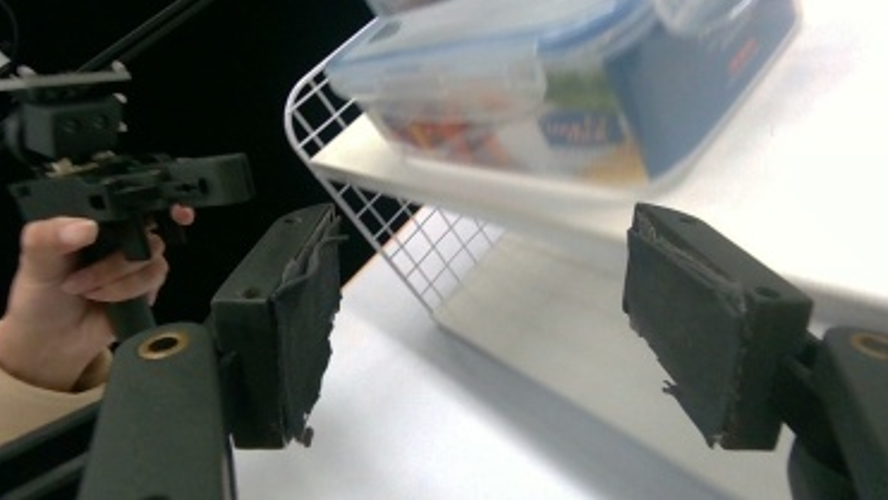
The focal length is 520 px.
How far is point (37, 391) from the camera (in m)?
0.316
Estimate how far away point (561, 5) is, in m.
0.151
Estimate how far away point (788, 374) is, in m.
0.069
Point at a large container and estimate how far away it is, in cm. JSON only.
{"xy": [568, 75], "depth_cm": 14.8}
